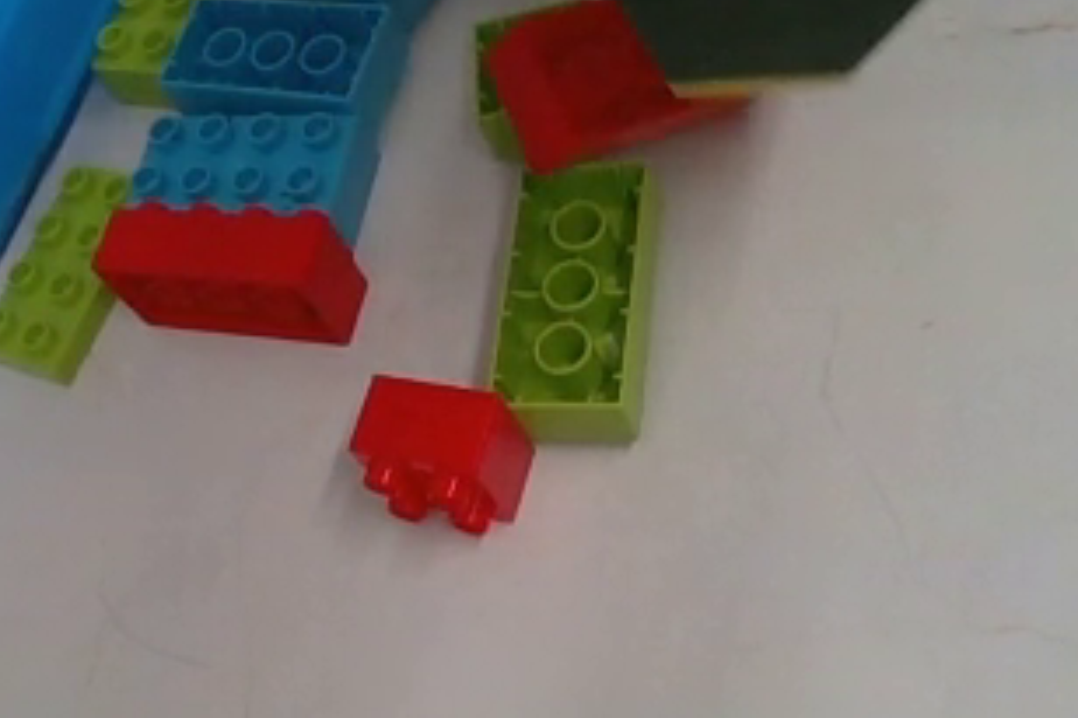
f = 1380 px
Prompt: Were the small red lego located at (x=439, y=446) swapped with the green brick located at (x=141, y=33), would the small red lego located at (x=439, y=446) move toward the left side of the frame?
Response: Yes.

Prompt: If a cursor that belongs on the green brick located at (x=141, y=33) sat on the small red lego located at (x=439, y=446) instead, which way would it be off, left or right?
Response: Right.

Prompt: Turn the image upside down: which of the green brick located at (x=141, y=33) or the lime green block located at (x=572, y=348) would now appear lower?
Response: The green brick.

